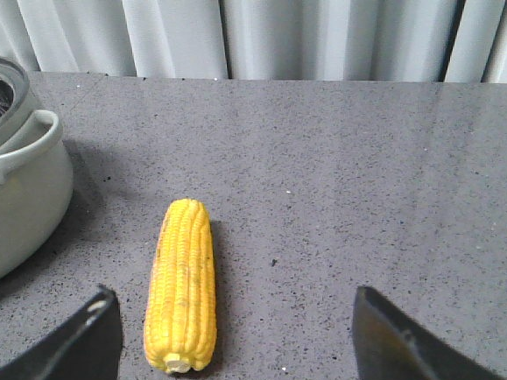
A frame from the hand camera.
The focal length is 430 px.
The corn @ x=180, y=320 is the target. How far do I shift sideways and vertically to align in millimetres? Left 35 millimetres and down 104 millimetres.
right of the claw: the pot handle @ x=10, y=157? No.
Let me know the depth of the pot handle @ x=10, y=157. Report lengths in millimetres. Roughly 317 millimetres.
